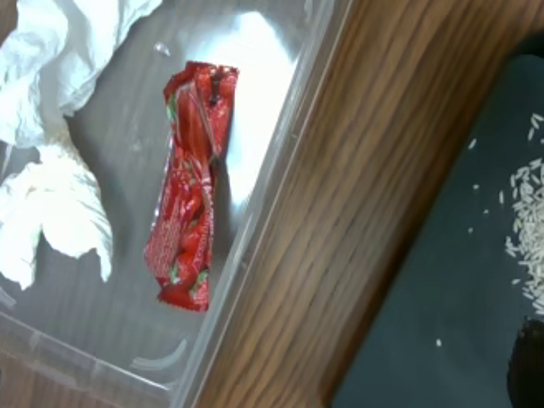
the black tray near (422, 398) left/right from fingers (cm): right by 10.3
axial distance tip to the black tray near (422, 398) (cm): 15.9
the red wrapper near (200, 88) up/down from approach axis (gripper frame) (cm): down by 2.3
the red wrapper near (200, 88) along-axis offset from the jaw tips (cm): 22.2
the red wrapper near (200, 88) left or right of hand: left
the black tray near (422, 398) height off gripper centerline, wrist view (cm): down by 19.7
